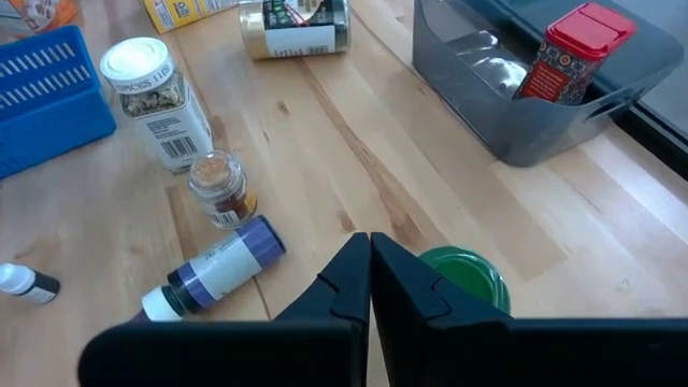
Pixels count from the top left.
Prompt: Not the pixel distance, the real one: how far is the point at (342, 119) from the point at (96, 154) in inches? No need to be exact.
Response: 9in.

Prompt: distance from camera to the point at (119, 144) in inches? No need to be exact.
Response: 13in.

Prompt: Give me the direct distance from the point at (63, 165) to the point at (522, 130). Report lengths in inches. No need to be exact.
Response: 16in.

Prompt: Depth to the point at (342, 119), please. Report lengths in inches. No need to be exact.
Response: 14in.

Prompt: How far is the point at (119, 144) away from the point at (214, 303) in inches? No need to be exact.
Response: 8in.

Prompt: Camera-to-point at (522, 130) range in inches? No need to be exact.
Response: 11in.

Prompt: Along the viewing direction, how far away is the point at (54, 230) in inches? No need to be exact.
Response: 11in.

